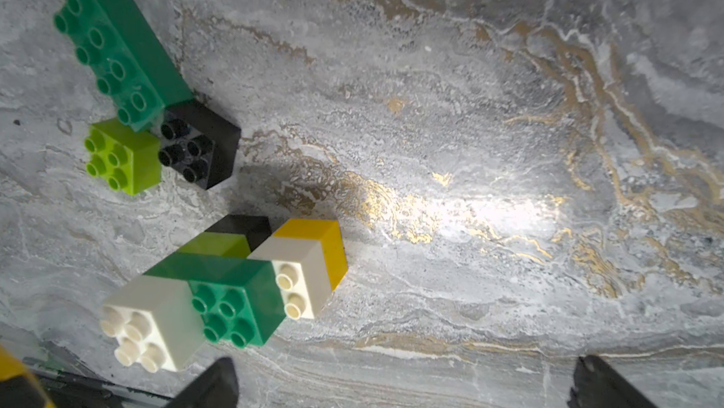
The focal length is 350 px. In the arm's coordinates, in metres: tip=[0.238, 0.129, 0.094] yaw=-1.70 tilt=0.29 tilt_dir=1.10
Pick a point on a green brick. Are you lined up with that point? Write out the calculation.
Green brick: at (119, 48)
Spot straight below the gripper: (462, 220)
Error right in the image: about -0.174 m
Error up in the image: about 0.073 m
Image right, in the arm's axes = (cos(yaw), sin(yaw)) = (cos(-1.70), sin(-1.70)) = (-0.129, -0.992)
Image up, in the arm's axes = (-sin(yaw), cos(yaw)) = (0.992, -0.129)
Move = error right * image right + error up * image up = -0.174 * (-0.129, -0.992) + 0.073 * (0.992, -0.129) = (0.095, 0.163) m
Goal = tip + move = (0.238, 0.129) + (0.095, 0.163) = (0.333, 0.292) m
Distance to move = sqrt(0.095^2 + 0.163^2) = 0.189 m
Lined up (within 0.02 m)? 0.189 >= 0.02, so no
